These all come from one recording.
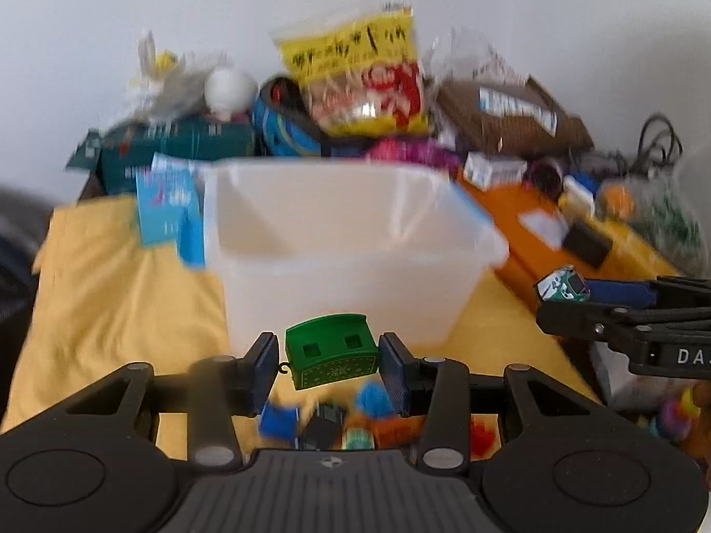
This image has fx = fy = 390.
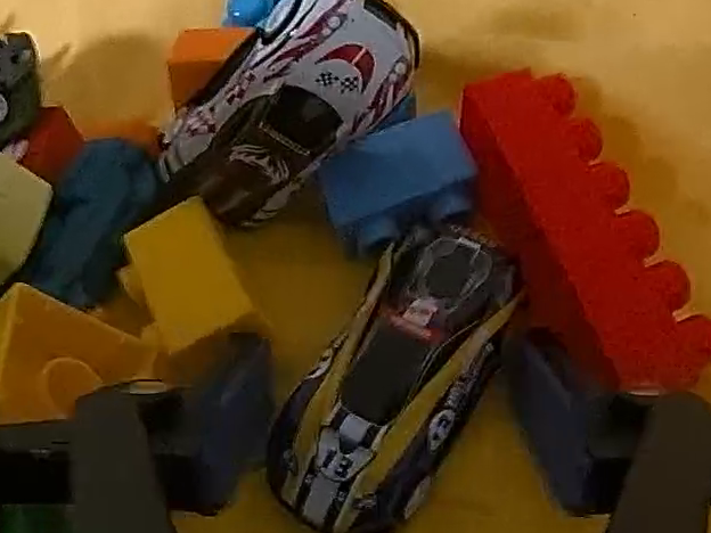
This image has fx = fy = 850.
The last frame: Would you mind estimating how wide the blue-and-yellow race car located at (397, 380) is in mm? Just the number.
27
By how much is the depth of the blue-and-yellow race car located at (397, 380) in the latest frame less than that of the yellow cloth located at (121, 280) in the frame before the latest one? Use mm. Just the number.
269
